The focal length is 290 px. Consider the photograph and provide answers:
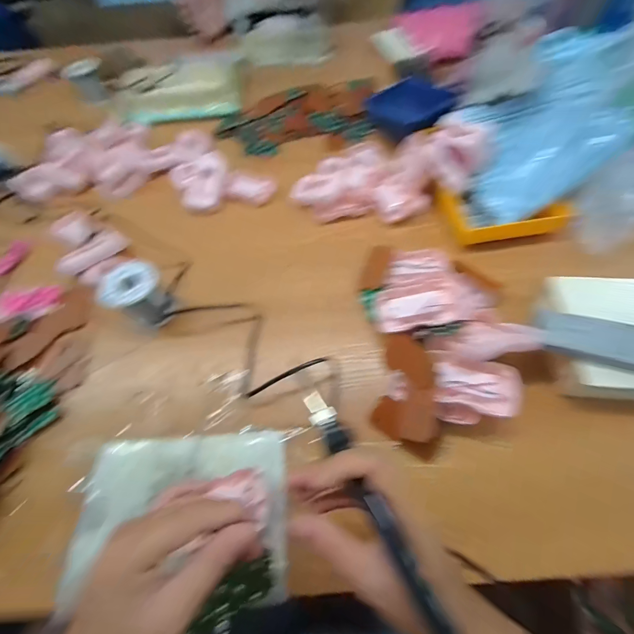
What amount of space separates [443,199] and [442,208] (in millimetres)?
13

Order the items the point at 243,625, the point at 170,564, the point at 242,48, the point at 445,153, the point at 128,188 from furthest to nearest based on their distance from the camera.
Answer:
the point at 242,48
the point at 128,188
the point at 445,153
the point at 243,625
the point at 170,564

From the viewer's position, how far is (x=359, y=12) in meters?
1.631

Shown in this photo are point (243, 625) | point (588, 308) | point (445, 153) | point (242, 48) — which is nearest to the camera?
point (243, 625)

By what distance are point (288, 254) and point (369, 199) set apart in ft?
0.516

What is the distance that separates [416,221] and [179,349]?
38.6 centimetres

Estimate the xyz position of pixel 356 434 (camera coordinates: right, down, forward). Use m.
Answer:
(0.043, 0.129, 0.322)

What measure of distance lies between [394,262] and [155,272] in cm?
31.8

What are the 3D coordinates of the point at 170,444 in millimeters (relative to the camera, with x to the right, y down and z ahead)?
(-158, 138, 317)

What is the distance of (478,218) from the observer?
42.8cm

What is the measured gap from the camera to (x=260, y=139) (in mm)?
576

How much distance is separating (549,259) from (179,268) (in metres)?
0.518

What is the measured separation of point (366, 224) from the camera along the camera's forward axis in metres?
0.464

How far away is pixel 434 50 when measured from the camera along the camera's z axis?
66.0 cm

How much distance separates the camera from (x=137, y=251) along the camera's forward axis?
421 millimetres

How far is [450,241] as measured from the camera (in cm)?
43.4

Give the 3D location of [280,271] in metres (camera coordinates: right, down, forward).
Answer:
(-0.057, -0.072, 0.461)

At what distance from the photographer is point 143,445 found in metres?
0.316

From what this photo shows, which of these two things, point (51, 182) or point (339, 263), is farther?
point (51, 182)

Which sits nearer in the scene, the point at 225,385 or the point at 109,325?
the point at 225,385

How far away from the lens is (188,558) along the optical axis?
167 mm

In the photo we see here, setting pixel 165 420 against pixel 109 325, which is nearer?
pixel 165 420

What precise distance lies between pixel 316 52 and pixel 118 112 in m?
0.515
